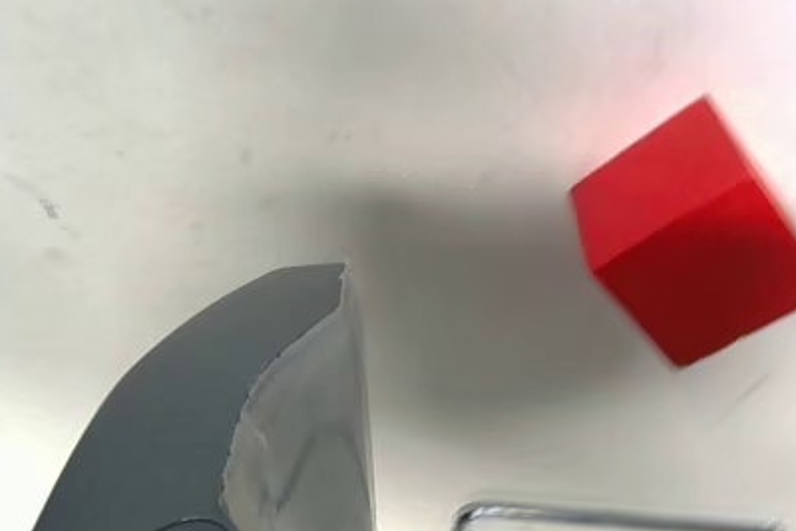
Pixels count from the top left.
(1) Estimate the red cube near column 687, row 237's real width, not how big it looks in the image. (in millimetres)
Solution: 38
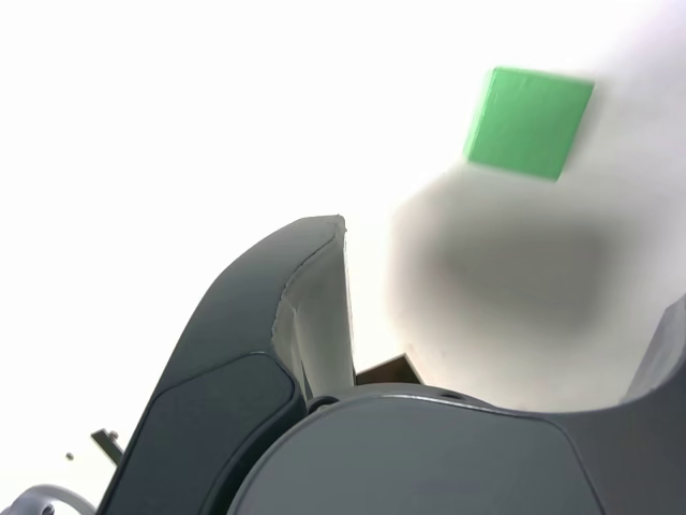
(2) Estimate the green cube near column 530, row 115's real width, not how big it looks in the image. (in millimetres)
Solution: 40
